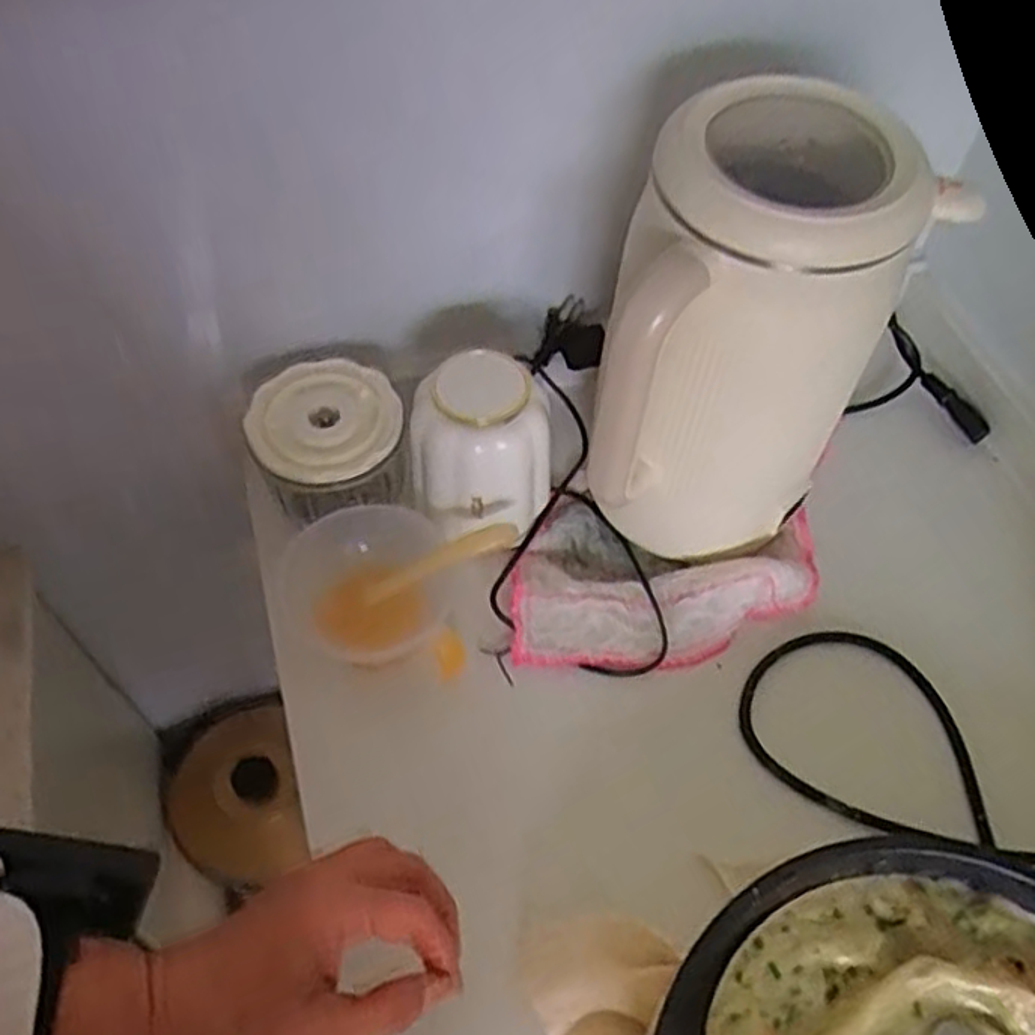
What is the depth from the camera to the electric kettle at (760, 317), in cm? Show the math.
Edges: (877, 103), (613, 526)
Real size across the view ≈ 28.7 cm
Size in the image = √((877 - 613)² + (526 - 103)²) = 499 px
Focal length ≈ 910 px
Distance = focal length × real size / size in the image = 910 × 28.7 / 499 = 52.3 cm
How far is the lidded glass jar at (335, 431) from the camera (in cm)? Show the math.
Edges: (308, 360), (308, 524)
Real size across the view ≈ 10.9 cm
Size in the image = 524 - 360 = 164 px
Distance = focal length × real size / size in the image = 910 × 10.9 / 164 = 60.5 cm
